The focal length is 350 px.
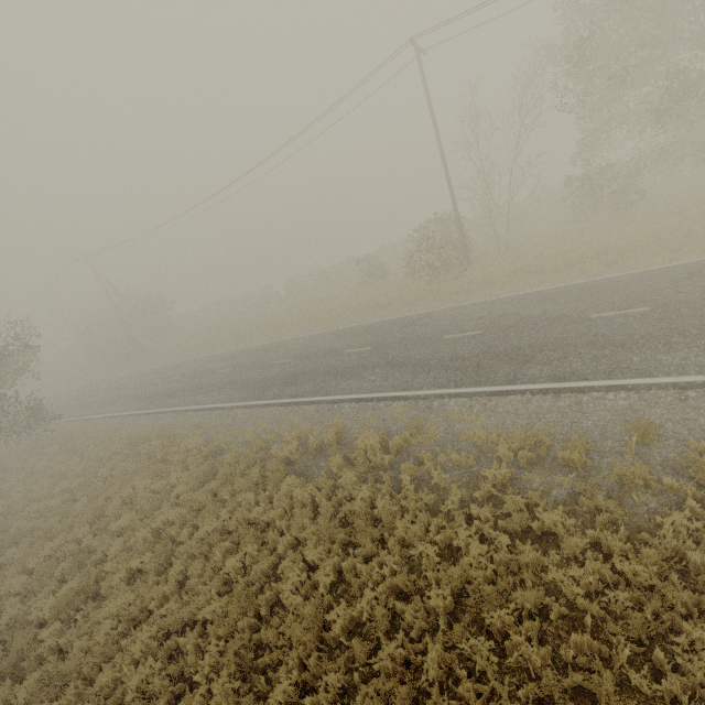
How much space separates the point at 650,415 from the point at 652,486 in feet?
6.66

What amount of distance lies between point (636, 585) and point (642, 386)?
4842 millimetres

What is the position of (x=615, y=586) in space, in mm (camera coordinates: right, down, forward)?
(4070, 3626, 5461)

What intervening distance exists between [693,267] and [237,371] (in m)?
20.8

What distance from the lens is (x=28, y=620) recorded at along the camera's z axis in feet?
30.8

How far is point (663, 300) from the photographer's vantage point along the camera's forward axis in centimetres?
1086

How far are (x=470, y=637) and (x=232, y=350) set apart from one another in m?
23.8

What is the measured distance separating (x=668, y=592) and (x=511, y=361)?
7.06m

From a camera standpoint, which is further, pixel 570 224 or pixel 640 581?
pixel 570 224

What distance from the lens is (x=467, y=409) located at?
1028 cm

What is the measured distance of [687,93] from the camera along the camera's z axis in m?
13.5

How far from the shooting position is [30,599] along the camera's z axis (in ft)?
33.9

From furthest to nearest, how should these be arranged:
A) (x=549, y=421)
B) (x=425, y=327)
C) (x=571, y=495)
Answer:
(x=425, y=327) > (x=549, y=421) > (x=571, y=495)

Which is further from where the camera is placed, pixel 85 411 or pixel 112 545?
pixel 85 411

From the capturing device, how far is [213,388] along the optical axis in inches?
786

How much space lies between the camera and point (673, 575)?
511 cm

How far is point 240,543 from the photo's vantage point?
29.2ft

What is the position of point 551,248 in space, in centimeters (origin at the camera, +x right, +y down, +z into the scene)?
(1104, -578, 1958)

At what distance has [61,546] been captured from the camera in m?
11.4

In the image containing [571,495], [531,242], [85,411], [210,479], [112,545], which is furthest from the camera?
[85,411]

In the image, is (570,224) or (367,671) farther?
(570,224)

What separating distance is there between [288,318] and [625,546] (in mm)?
25195
